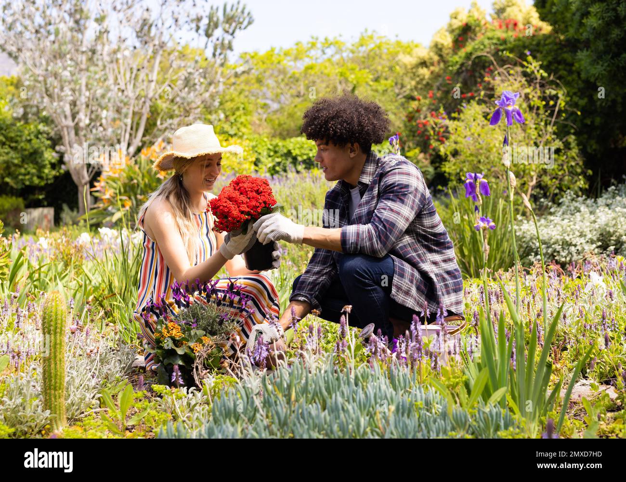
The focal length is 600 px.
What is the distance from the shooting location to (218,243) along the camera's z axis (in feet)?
11.6

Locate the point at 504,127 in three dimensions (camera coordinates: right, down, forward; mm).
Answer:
(2696, -1590, 8461)

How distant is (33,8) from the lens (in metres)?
11.5

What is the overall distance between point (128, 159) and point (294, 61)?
1366 cm

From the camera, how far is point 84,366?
9.50 feet

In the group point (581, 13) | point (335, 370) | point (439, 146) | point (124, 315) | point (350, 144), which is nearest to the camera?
point (335, 370)

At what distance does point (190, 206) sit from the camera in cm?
332

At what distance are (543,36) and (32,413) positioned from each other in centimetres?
1033

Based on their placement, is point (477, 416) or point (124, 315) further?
point (124, 315)

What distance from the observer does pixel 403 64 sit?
1622 cm

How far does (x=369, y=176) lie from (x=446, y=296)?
2.42ft

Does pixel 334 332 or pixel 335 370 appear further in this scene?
pixel 334 332

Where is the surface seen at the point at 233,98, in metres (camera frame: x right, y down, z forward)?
(-2.20, -3.97, 16.69)

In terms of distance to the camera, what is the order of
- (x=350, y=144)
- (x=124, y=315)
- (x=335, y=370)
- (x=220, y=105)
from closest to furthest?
(x=335, y=370) < (x=350, y=144) < (x=124, y=315) < (x=220, y=105)

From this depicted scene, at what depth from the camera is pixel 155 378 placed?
123 inches

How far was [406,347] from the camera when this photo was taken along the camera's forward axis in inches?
101

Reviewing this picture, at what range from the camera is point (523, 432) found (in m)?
2.04

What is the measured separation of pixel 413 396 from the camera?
2.12 m

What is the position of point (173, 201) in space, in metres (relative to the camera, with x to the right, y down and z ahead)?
(-0.75, -0.21, 3.21)

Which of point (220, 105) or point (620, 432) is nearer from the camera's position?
point (620, 432)

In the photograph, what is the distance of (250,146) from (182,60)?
2.61 meters

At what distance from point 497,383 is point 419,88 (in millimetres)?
12359

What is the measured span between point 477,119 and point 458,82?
3.01m
